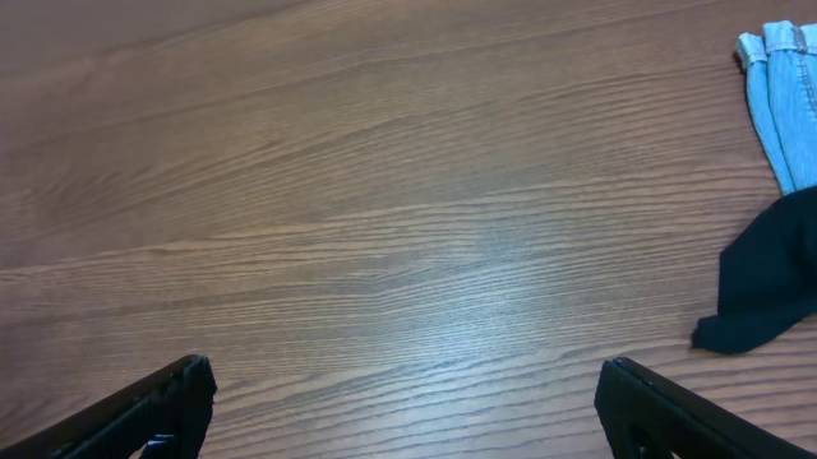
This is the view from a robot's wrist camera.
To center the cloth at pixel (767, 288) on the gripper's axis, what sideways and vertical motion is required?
It's 295 millimeters right and 113 millimeters down in the gripper's frame.
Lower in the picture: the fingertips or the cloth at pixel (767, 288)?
The fingertips are lower in the picture.
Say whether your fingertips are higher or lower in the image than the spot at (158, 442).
In the image, the fingertips appear higher than the spot at (158, 442).
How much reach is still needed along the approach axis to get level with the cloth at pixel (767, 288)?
About 215 millimeters.
